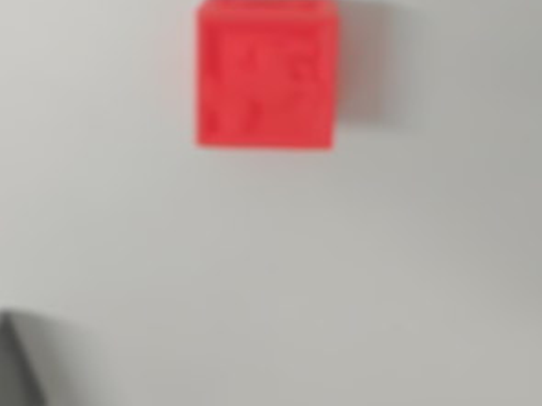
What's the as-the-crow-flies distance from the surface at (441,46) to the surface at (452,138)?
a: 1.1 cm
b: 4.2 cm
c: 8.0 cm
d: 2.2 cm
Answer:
b
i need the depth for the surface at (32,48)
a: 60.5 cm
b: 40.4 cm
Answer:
b
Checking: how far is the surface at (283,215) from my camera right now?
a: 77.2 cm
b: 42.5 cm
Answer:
b
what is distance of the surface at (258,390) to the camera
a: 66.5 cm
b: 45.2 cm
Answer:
b
